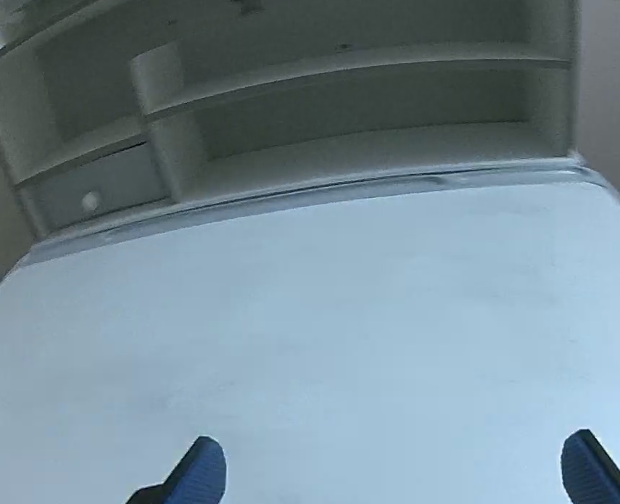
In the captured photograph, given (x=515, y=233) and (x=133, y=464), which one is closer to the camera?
(x=133, y=464)

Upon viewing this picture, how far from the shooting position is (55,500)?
225mm

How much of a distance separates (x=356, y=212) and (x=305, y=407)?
0.22m

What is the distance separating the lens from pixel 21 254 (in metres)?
0.84

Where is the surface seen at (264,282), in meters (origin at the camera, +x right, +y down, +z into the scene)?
(-0.038, 0.024, 0.364)

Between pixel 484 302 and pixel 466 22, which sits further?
pixel 466 22

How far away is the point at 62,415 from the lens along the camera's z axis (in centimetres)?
28.8

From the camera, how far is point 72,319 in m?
0.40

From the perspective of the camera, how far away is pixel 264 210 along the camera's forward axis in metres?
0.48

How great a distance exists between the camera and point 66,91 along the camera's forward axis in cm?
61.5

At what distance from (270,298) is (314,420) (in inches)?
4.89

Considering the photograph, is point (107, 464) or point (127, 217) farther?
point (127, 217)

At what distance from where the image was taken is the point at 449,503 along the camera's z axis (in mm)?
178

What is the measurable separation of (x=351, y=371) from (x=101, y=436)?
179 millimetres

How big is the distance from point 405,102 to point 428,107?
3.3cm

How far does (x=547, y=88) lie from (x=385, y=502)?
500 mm

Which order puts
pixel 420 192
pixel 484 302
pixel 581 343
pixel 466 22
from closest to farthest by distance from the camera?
pixel 581 343
pixel 484 302
pixel 420 192
pixel 466 22

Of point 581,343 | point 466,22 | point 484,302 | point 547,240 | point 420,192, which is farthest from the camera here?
point 466,22

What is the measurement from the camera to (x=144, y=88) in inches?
19.15

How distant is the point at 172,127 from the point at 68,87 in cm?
25.1

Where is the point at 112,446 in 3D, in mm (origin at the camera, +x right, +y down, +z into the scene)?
(-137, 120, 255)

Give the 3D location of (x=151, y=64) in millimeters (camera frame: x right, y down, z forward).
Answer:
(-207, -239, 503)

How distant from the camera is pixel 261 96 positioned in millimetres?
607
